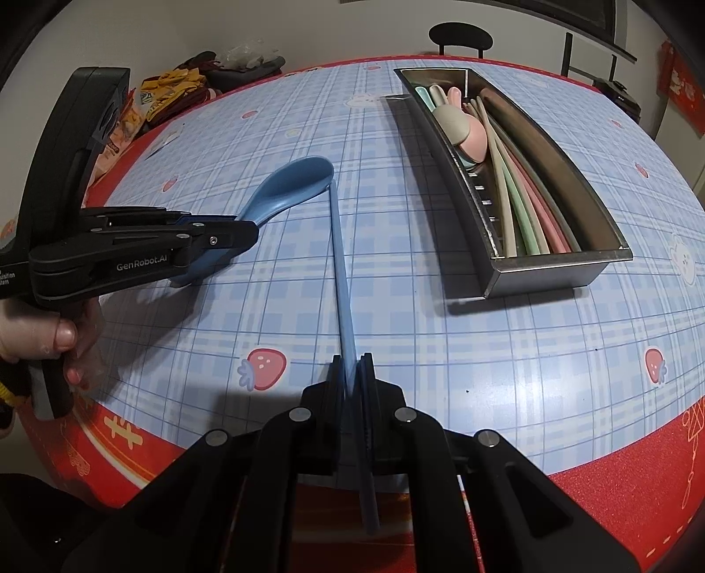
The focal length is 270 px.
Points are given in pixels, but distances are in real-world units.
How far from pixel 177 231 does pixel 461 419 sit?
6.53 inches

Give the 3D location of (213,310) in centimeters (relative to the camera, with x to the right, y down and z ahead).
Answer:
(-9.2, 1.1, 16.5)

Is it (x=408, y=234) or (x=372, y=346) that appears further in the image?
(x=408, y=234)

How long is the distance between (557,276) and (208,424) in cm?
20.4

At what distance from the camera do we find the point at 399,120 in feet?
0.770

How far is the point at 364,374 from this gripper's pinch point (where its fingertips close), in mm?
23

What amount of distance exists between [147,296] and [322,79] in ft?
1.378

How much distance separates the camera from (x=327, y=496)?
103mm

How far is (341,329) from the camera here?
141 mm

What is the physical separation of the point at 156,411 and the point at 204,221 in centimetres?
13.2

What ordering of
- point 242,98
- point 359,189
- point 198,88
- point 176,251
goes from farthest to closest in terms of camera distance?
point 198,88
point 242,98
point 359,189
point 176,251

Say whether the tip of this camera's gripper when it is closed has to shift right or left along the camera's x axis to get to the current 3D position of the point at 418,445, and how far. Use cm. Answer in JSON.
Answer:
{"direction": "right", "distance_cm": 1.7}

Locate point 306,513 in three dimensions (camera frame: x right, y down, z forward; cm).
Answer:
(-2.2, 10.8, 10.0)

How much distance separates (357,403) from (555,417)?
0.342ft

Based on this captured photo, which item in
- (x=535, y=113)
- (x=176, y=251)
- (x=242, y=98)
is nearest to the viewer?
(x=176, y=251)

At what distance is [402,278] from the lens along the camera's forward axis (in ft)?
0.493

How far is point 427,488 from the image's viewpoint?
0.048 m

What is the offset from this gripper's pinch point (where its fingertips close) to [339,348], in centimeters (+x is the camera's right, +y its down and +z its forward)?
(-0.7, -0.8, 0.9)

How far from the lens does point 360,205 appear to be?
0.183 metres

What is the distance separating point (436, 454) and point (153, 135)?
0.779 meters

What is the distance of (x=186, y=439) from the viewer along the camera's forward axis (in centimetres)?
12.5

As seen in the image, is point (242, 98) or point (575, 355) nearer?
point (575, 355)

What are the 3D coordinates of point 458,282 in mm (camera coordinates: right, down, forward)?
(60, -6, 143)

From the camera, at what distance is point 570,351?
4.34 inches

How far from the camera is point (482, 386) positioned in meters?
0.115

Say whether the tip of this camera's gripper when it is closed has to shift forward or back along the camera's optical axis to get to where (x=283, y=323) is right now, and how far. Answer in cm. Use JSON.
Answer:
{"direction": "forward", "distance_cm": 2.2}

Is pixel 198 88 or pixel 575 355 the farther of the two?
pixel 198 88
